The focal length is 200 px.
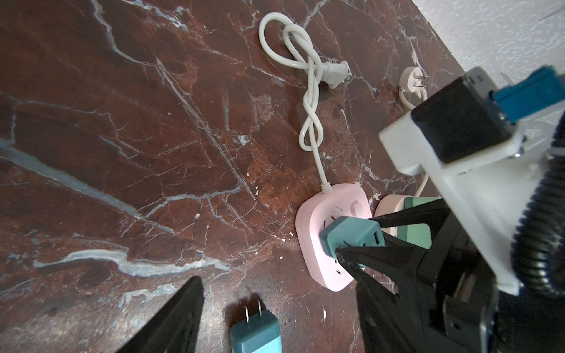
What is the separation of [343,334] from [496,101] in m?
0.28

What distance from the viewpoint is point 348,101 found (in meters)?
0.28

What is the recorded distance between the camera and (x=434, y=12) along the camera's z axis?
434 mm

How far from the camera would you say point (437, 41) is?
1.448 ft

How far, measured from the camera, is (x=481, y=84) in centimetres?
8.5

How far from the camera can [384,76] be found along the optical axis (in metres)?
0.33

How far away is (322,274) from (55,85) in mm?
257

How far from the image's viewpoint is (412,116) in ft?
0.34

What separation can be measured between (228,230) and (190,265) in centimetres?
4.1

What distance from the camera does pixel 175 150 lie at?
0.549 ft

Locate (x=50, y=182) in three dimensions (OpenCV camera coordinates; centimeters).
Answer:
(-15.1, 0.4, 12.9)

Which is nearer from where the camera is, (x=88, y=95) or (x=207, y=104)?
(x=88, y=95)

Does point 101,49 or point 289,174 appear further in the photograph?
point 289,174

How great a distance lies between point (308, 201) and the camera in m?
0.23

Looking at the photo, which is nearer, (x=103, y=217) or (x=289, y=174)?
(x=103, y=217)

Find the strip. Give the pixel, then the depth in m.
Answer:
(312, 226), 0.201 m

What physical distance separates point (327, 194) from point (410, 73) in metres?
0.25

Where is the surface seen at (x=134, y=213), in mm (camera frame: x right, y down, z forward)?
(-112, 27, 151)
